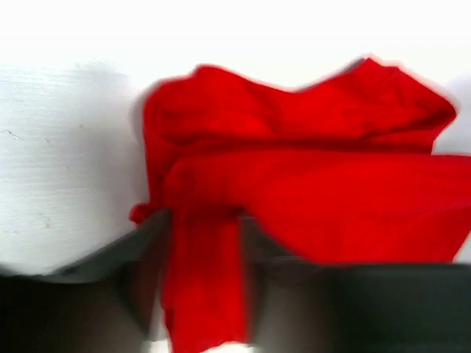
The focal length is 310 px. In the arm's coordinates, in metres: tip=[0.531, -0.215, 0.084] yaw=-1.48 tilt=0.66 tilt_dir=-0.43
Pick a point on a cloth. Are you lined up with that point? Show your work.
Cloth: at (331, 163)
Where the gripper would land if lowered vertically: (184, 191)
Offset right in the picture ≈ 0.097 m
Offset up in the picture ≈ 0.009 m
Picture right, in the arm's axes = (cos(yaw), sin(yaw)) = (cos(-1.48), sin(-1.48)) = (0.091, -0.996)
Picture up, in the arm's axes = (-sin(yaw), cos(yaw)) = (0.996, 0.091)
Move = offset right × picture right + offset up × picture up = 0.097 × (0.091, -0.996) + 0.009 × (0.996, 0.091) = (0.018, -0.096) m
New position = tip + move = (0.531, -0.215) + (0.018, -0.096) = (0.549, -0.311) m
Length of the move = √(0.018² + (-0.096)²) = 0.098 m
Lined up (within 0.02 m)? 0.098 ≥ 0.02, so no
